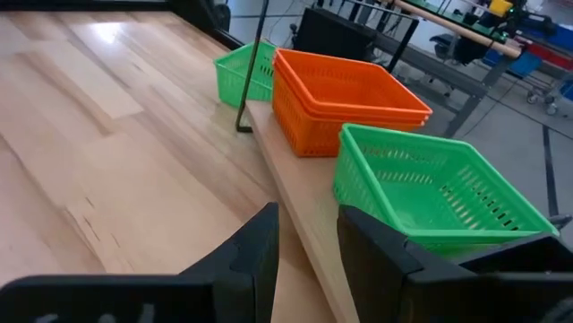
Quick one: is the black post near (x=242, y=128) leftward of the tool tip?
yes
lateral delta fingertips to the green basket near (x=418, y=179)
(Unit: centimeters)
right 13.3 centimeters
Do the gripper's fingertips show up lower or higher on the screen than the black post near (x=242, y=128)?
lower
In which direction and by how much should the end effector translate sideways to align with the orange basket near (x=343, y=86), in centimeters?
right 6.4 centimeters
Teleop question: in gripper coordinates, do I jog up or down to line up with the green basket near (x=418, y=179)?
down
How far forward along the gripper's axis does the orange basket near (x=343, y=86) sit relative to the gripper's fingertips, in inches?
11.4 inches
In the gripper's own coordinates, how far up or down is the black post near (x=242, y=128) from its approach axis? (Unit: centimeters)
down 3.8 centimeters
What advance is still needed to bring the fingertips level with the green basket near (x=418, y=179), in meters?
0.190 meters
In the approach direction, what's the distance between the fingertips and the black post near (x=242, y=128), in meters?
0.283 meters
